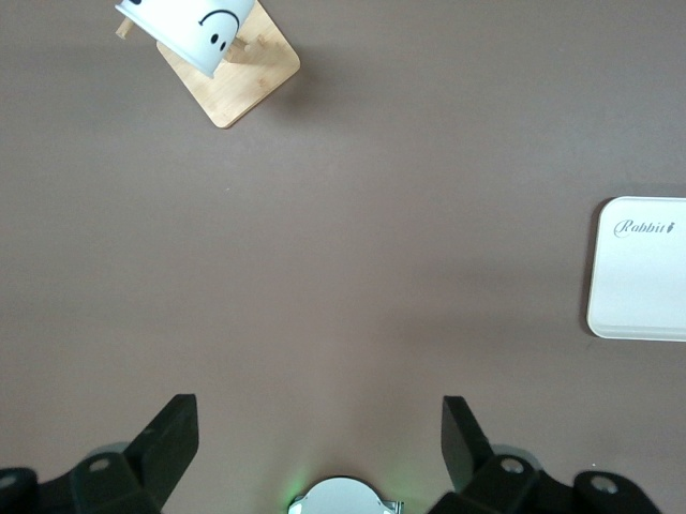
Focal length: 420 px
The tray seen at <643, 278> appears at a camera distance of 63.4 centimeters.
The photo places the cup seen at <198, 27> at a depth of 36.3 centimeters.
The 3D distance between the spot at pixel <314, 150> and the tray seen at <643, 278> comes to 54.4 centimeters.
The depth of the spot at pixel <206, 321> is 68.7 centimeters.
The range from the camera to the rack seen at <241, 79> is 61.3 centimeters.
